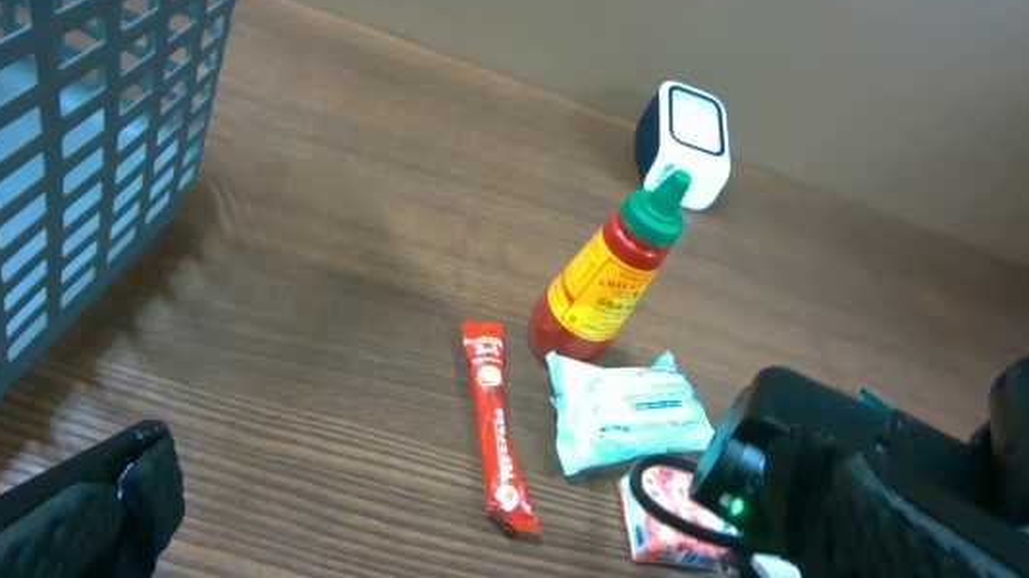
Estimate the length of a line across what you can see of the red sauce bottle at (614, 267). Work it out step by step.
Real size: about 5.0 cm
Edges: (586, 245), (644, 290)
Size in pixels = sqrt((644 - 586)^2 + (290 - 245)^2) = 73 px
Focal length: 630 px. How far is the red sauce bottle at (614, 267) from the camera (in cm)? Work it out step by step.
Depth = focal length * real size / size in pixels = 630 * 5.0 / 73 = 43.2 cm
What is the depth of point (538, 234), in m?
0.588
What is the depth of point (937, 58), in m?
0.730
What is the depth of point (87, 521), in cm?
7.5
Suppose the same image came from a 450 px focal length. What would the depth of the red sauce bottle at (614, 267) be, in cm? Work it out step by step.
Depth = focal length * real size / size in pixels = 450 * 5.0 / 73 = 30.8 cm
